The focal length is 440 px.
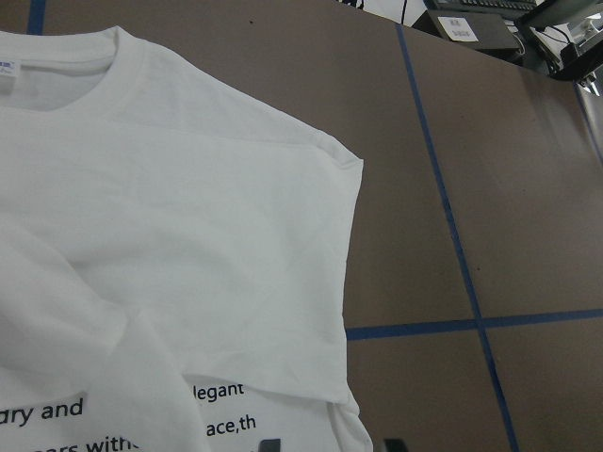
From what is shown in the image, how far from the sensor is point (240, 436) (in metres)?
0.286

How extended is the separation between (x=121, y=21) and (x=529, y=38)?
2.822ft

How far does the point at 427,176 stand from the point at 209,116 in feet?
0.812

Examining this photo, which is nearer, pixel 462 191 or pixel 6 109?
pixel 6 109

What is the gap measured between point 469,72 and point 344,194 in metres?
0.353

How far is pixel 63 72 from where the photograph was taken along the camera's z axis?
32.8 cm

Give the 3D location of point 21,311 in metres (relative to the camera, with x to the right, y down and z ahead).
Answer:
(-0.164, 0.048, 0.255)

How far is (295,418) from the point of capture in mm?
306

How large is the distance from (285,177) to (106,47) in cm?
17.8

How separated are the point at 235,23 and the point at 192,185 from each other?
0.199 metres

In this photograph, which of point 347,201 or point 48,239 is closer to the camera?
point 48,239

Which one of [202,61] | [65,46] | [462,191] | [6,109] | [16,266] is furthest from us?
[462,191]

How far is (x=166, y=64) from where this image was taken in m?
0.372

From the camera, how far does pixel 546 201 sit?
1.920ft

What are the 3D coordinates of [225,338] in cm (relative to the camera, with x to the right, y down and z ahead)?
(-5.3, 7.7, 30.5)

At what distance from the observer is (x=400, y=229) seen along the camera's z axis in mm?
434

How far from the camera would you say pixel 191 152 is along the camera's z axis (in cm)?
35.3

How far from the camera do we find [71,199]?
0.294 metres

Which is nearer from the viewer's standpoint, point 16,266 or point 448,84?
point 16,266

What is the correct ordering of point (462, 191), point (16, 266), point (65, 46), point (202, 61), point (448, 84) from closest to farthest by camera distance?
point (16, 266)
point (65, 46)
point (202, 61)
point (462, 191)
point (448, 84)

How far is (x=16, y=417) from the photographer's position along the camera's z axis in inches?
9.29

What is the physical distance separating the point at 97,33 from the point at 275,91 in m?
0.160

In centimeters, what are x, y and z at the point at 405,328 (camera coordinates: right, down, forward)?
(9.2, 8.8, 38.8)
